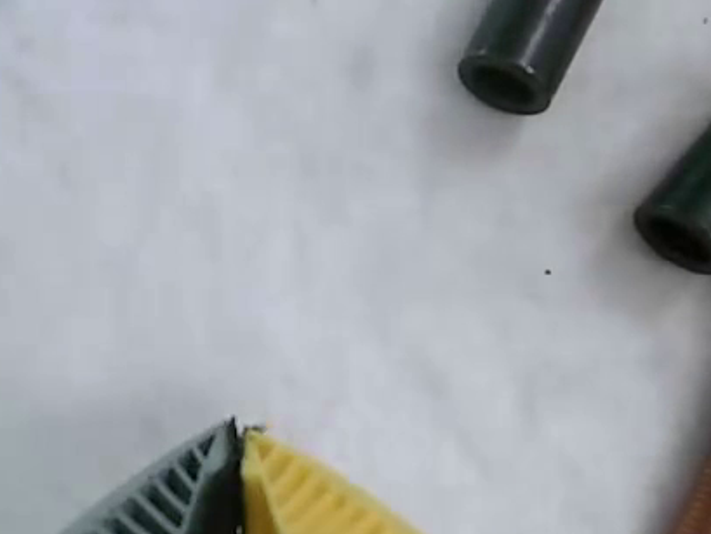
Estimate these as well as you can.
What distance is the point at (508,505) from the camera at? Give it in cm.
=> about 14.0 cm
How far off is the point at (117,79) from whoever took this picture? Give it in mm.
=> about 158 mm
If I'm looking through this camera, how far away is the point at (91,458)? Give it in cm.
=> about 14.2 cm
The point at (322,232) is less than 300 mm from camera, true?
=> yes
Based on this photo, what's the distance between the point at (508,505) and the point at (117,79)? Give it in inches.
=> about 4.4 in
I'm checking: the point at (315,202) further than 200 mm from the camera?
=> no
